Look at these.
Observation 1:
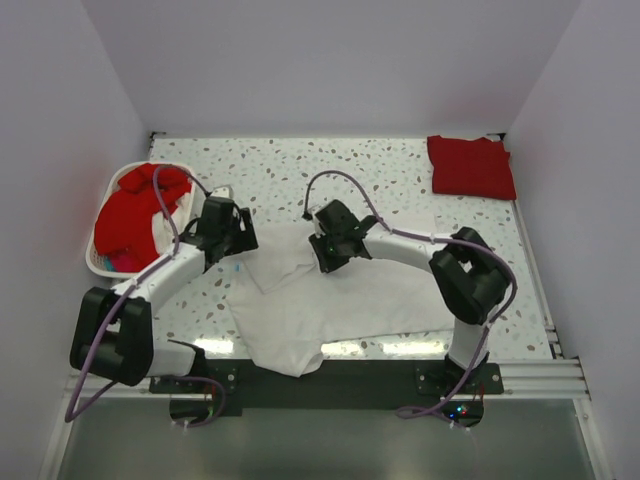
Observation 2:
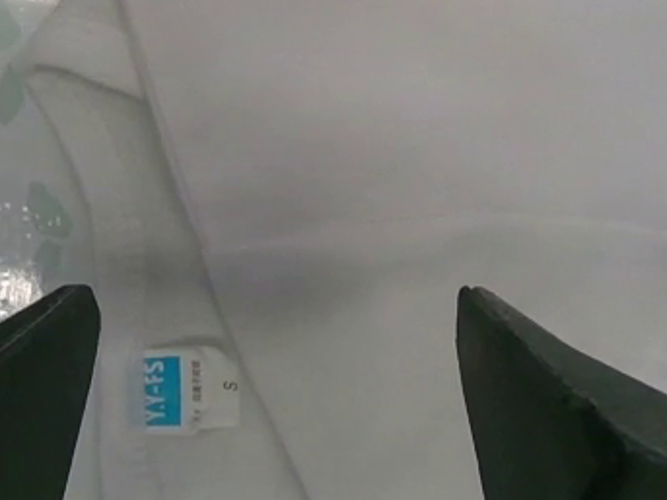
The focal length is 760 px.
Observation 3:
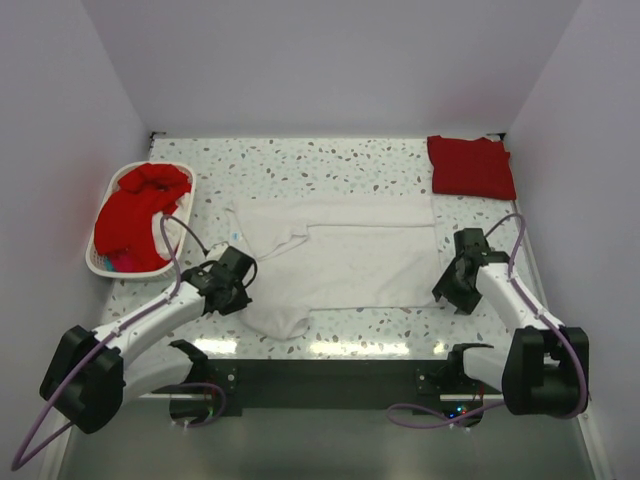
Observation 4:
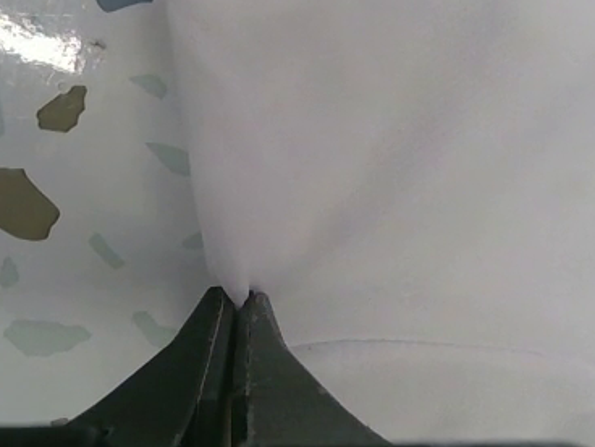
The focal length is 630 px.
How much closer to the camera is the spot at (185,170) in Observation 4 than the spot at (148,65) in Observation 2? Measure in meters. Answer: 0.044 m
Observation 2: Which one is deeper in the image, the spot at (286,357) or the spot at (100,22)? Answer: The spot at (286,357)
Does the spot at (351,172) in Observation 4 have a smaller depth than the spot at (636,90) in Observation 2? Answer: Yep
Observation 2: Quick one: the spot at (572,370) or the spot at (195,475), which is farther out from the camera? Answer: The spot at (195,475)
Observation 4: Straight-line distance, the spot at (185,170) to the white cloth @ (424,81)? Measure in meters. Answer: About 0.059 m
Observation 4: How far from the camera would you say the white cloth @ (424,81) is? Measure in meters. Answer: About 0.146 m
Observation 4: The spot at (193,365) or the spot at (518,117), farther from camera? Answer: The spot at (518,117)
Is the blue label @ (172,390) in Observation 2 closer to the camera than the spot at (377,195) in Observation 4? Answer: Nope
